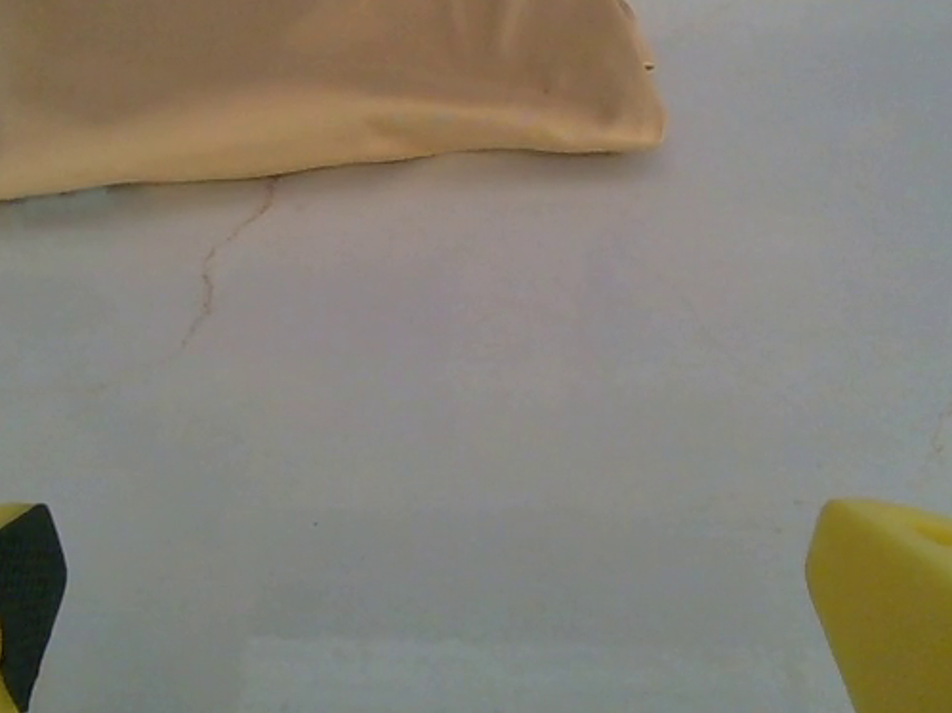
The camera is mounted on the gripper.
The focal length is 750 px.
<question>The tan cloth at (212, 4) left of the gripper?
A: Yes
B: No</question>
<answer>A</answer>
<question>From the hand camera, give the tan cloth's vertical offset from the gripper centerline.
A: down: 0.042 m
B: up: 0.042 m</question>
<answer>B</answer>
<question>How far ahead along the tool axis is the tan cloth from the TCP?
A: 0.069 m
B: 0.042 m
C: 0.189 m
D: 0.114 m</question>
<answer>C</answer>
